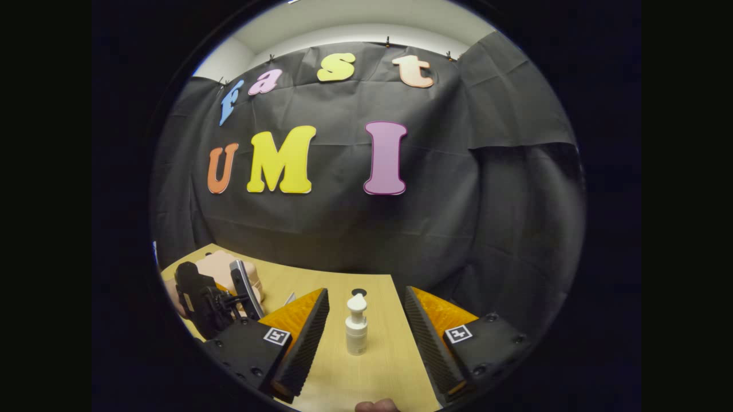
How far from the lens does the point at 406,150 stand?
0.709 m

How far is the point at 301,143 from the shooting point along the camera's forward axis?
723 millimetres

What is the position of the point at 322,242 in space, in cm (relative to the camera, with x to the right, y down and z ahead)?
(-18.1, 9.4, 82.2)

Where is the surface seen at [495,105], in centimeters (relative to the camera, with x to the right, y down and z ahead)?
(61.8, -62.4, 53.5)

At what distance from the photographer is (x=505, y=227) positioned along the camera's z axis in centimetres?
62.1

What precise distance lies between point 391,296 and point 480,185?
692 millimetres

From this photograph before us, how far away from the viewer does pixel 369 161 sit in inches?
28.27

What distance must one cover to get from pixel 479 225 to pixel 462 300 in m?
0.448

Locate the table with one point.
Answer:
(378, 372)

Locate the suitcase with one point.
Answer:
(220,266)

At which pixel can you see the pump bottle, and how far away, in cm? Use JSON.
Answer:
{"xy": [356, 329], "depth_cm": 30.8}

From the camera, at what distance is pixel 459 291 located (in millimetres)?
843

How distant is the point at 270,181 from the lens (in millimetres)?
767

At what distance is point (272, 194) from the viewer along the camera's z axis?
782 millimetres

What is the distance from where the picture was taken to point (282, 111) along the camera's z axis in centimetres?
70.0

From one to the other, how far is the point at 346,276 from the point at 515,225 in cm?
76.3

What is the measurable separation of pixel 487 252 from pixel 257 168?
1150mm
